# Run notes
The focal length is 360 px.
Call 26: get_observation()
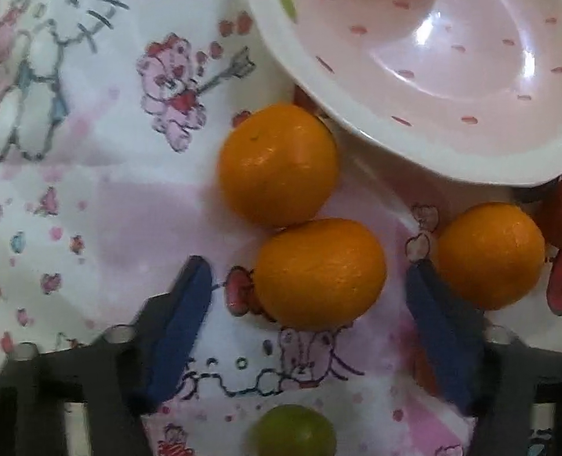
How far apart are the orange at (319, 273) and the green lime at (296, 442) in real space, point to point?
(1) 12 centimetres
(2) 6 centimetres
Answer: 2
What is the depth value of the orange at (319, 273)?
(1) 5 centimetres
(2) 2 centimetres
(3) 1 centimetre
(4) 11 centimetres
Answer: 4
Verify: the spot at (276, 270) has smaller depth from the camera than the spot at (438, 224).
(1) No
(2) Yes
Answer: 2
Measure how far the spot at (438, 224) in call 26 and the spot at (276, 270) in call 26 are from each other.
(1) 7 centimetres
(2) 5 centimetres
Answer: 1
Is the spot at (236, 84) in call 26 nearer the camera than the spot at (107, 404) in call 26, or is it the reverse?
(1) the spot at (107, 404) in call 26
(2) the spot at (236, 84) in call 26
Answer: 1
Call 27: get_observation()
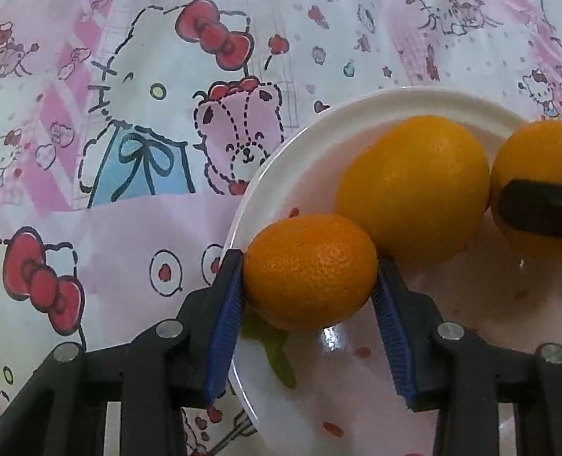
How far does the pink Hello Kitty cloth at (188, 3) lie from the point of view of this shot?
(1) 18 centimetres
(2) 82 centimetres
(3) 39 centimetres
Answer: 1
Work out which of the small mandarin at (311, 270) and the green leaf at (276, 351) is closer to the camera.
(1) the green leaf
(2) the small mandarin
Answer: 2
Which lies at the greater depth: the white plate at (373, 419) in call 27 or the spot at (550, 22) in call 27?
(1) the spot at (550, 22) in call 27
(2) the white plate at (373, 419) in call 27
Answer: 1
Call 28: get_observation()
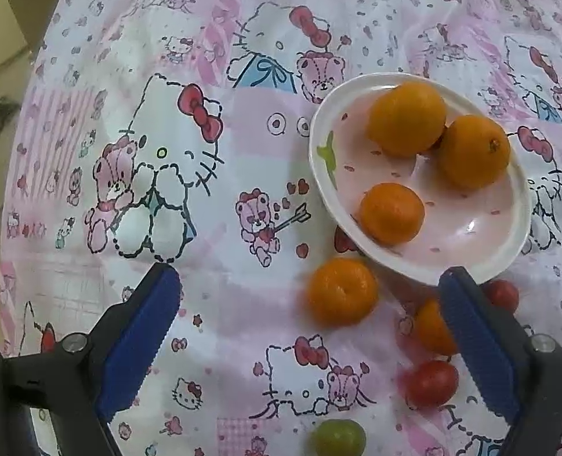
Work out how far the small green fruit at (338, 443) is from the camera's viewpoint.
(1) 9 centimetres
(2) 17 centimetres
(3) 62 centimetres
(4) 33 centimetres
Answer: 2
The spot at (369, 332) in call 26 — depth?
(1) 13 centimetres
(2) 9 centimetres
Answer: 1
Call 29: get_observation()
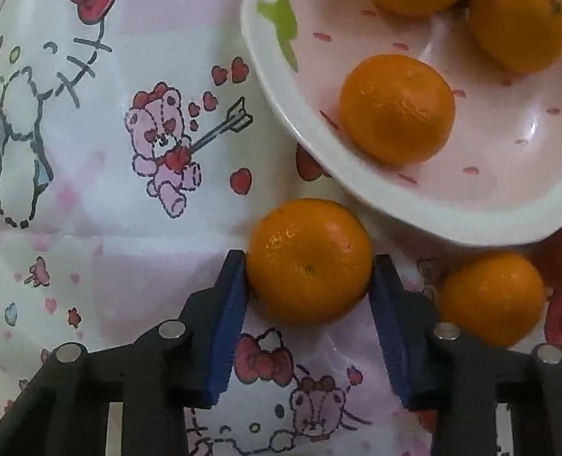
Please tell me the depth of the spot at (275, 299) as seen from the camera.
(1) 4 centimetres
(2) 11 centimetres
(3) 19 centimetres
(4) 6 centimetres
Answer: 2
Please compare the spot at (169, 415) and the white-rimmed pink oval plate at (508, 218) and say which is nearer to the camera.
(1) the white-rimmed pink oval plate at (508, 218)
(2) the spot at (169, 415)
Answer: 2
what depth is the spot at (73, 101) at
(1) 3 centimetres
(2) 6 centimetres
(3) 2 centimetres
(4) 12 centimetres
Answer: 4
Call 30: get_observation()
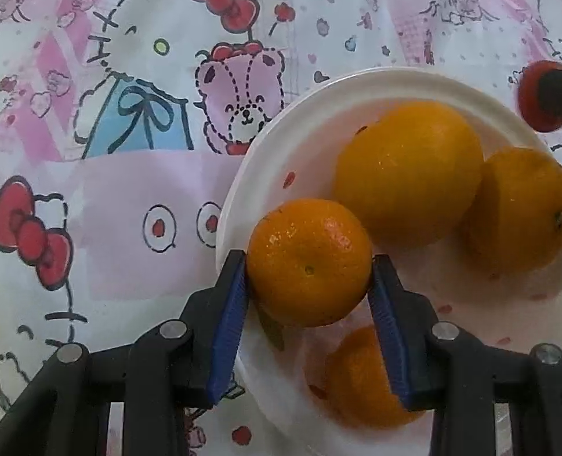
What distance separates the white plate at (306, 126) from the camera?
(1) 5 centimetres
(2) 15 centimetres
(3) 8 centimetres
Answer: 2
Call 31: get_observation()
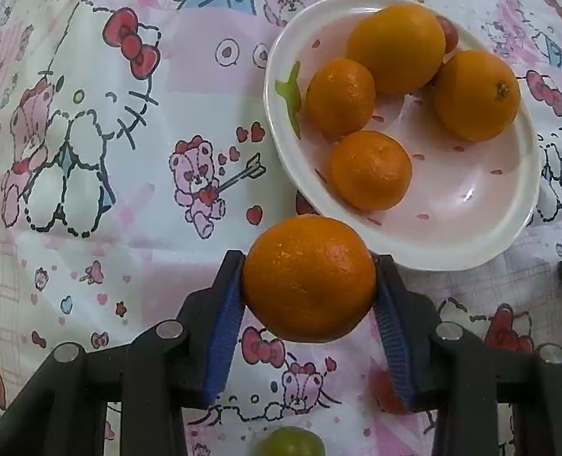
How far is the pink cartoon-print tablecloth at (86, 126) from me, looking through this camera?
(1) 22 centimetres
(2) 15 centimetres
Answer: 2
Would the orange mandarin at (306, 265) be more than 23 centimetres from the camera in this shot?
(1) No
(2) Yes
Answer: 1
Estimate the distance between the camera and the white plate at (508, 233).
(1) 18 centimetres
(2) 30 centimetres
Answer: 1
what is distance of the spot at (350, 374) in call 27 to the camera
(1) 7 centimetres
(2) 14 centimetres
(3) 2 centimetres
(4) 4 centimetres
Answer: 2
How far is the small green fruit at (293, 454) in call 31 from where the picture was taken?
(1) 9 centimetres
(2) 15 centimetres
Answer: 2
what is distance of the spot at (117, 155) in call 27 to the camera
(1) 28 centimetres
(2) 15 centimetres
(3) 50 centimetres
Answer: 2
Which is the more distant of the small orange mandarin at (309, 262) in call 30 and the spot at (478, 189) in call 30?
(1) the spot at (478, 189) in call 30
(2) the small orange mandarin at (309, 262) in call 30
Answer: 1
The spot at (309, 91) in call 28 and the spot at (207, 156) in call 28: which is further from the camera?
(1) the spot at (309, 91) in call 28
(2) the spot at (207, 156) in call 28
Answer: 1
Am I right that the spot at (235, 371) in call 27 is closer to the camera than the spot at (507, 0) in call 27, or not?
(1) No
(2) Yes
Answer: 2
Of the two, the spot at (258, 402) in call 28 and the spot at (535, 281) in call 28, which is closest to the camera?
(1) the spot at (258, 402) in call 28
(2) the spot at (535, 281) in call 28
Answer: 1
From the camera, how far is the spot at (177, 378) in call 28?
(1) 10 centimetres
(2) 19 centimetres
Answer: 2
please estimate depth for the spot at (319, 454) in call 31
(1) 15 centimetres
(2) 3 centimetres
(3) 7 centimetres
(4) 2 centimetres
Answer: 1
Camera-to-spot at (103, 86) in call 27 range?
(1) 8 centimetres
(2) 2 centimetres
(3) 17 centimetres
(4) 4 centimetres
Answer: 3
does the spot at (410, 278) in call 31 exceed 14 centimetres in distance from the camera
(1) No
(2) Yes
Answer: 2
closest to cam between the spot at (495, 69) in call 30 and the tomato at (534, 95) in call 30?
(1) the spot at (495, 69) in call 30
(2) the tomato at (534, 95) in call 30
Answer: 2
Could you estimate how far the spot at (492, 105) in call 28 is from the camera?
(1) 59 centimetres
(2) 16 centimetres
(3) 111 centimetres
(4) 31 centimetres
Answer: 4
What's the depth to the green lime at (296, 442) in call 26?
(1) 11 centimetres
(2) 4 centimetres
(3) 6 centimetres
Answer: 1
